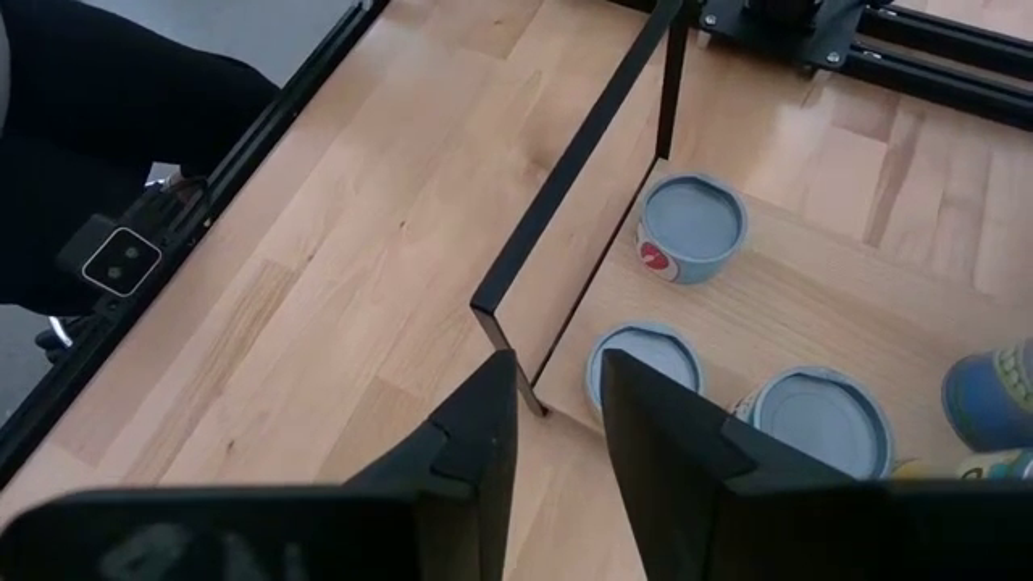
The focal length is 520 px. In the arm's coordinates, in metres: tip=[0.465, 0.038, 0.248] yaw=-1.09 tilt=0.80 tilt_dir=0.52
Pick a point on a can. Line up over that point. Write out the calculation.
Can: pixel (694, 210)
Spot straight below the gripper: (546, 484)
Offset right in the picture: about 0.098 m
Offset up in the picture: about 0.157 m
Picture right, in the arm's axes = (cos(yaw), sin(yaw)) = (cos(-1.09), sin(-1.09)) = (0.462, -0.887)
Picture up, in the arm's axes = (-sin(yaw), cos(yaw)) = (0.887, 0.462)
Move = offset right * picture right + offset up * picture up = 0.098 * (0.462, -0.887) + 0.157 * (0.887, 0.462) = (0.185, -0.014) m
Goal = tip + move = (0.465, 0.038) + (0.185, -0.014) = (0.650, 0.024) m
Distance to move = sqrt(0.185^2 + (-0.014)^2) = 0.186 m
Lined up already (within 0.02 m)? 0.186 >= 0.02, so no
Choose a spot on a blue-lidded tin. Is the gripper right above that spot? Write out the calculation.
Blue-lidded tin: pixel (988, 388)
Spot straight below the gripper: (546, 484)
Offset right in the picture: about 0.236 m
Offset up in the picture: about 0.040 m
Picture right, in the arm's axes = (cos(yaw), sin(yaw)) = (cos(-1.09), sin(-1.09)) = (0.462, -0.887)
Picture up, in the arm's axes = (-sin(yaw), cos(yaw)) = (0.887, 0.462)
Move = offset right * picture right + offset up * picture up = 0.236 * (0.462, -0.887) + 0.040 * (0.887, 0.462) = (0.145, -0.191) m
Goal = tip + move = (0.465, 0.038) + (0.145, -0.191) = (0.610, -0.153) m
Distance to move = sqrt(0.145^2 + (-0.191)^2) = 0.240 m
Lined up (within 0.02 m)? 0.240 >= 0.02, so no
